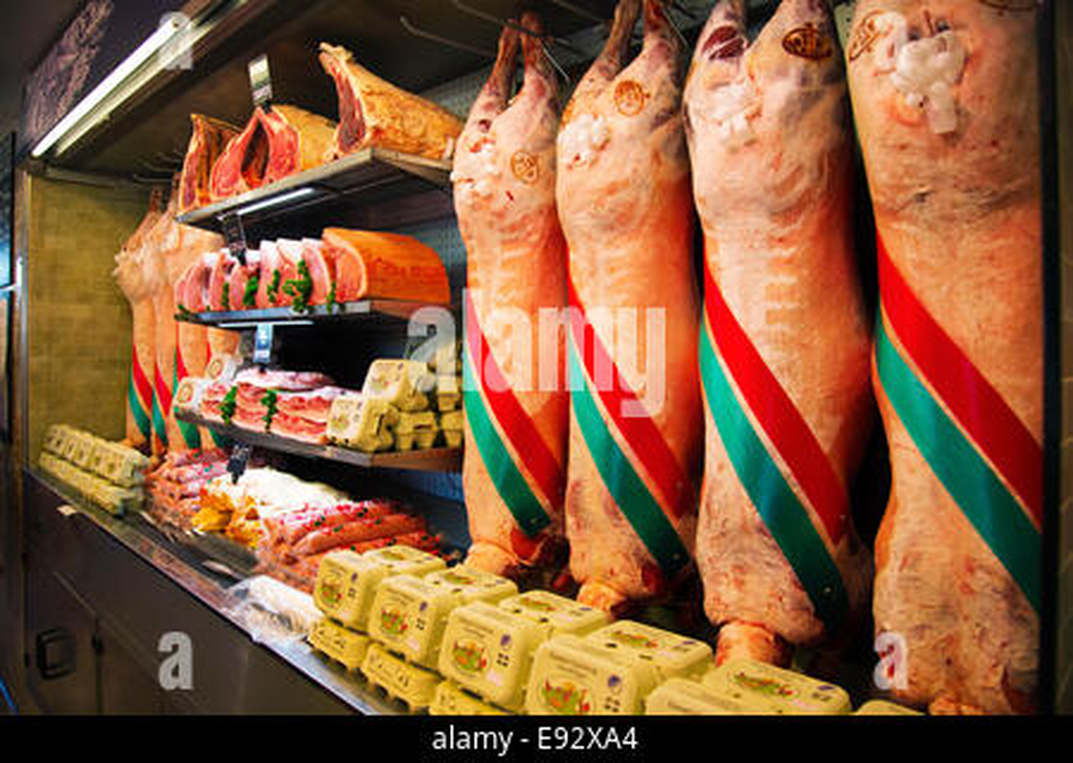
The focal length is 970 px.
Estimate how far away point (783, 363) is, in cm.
133.1
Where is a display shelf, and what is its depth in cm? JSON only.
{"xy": [332, 451], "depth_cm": 193.8}
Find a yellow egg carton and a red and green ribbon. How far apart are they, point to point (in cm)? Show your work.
Yellow egg carton: at (428, 609), depth ≈ 139.6 cm
Red and green ribbon: at (962, 427), depth ≈ 117.2 cm
Offset across the image ≈ 72.6 cm
Depth offset = 139.6 - 117.2 = 22.4 cm
Distance = √(offset across the image² + depth offset²) = √(72.6² + 22.4²) = 76.0 cm
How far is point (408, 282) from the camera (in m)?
1.998
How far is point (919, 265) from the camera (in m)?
1.200
